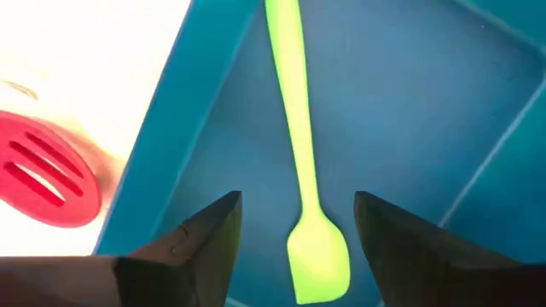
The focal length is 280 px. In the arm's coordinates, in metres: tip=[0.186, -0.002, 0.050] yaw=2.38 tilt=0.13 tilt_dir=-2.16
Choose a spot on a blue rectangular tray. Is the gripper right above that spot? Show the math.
Blue rectangular tray: pixel (409, 101)
Spot straight below the gripper: (292, 162)
Gap right in the picture: about 0.067 m
Gap up in the picture: about 0.035 m
Picture right, in the arm's axes = (cos(yaw), sin(yaw)) = (cos(2.38), sin(2.38)) = (-0.724, 0.690)
Picture up, in the arm's axes = (-sin(yaw), cos(yaw)) = (-0.690, -0.724)
Move = gap right * picture right + gap up * picture up = 0.067 * (-0.724, 0.690) + 0.035 * (-0.690, -0.724) = (-0.073, 0.021) m
Target = tip + move = (0.186, -0.002) + (-0.073, 0.021) = (0.113, 0.019) m
Distance to move = sqrt((-0.073)^2 + 0.021^2) = 0.076 m
Lined up (within 0.02 m)? 0.076 >= 0.02, so no
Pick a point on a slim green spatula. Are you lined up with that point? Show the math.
Slim green spatula: pixel (300, 170)
Spot straight below the gripper: (292, 162)
Gap right in the picture: about 0.005 m
Gap up in the picture: about -0.005 m
Picture right, in the arm's axes = (cos(yaw), sin(yaw)) = (cos(2.38), sin(2.38)) = (-0.724, 0.690)
Picture up, in the arm's axes = (-sin(yaw), cos(yaw)) = (-0.690, -0.724)
Move = gap right * picture right + gap up * picture up = 0.005 * (-0.724, 0.690) + (-0.005) * (-0.690, -0.724) = (0.000, 0.007) m
Target = tip + move = (0.186, -0.002) + (0.000, 0.007) = (0.186, 0.005) m
Distance to move = sqrt(0.000^2 + 0.007^2) = 0.007 m
Lined up (within 0.02 m)? 0.007 < 0.02, so yes
